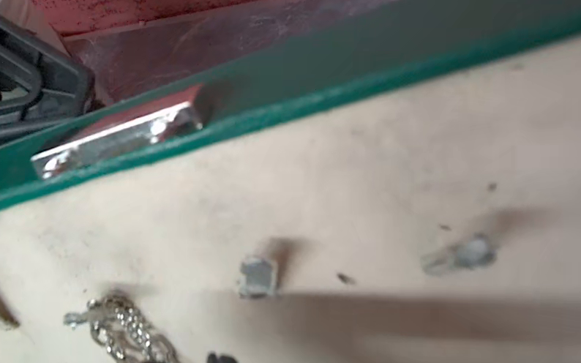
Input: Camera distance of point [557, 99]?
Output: ~7.8cm
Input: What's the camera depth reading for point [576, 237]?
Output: ~9.2cm
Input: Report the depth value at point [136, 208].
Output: ~9.6cm
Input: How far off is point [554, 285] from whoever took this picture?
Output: ~9.9cm
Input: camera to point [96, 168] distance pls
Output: ~7.9cm
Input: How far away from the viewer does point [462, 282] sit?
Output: ~10.1cm
